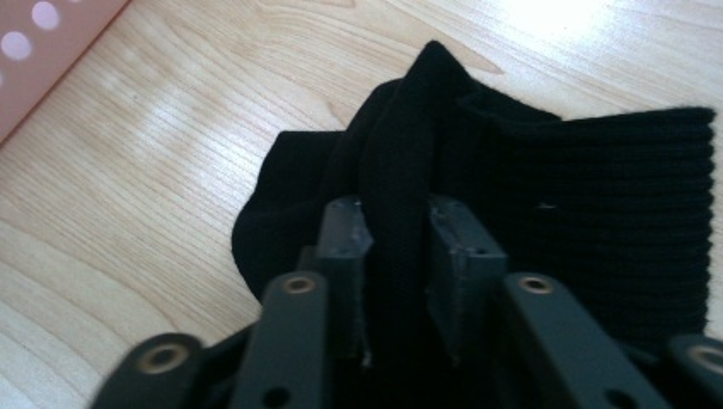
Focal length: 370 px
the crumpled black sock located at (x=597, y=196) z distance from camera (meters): 0.09
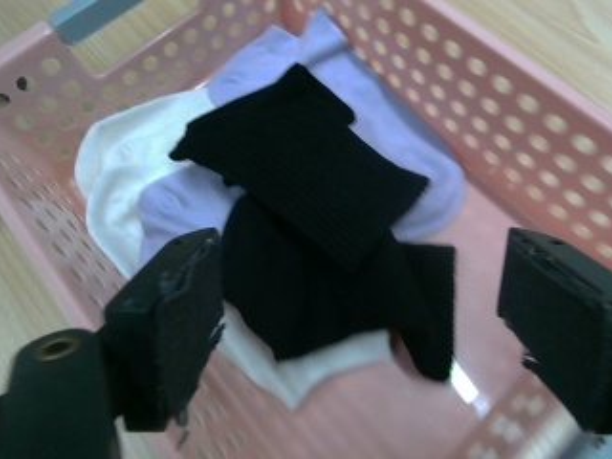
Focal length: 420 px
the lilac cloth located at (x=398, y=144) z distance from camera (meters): 0.25
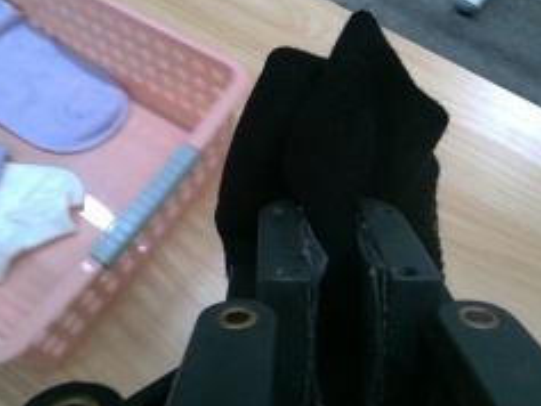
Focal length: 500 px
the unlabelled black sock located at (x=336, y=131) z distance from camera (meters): 0.10
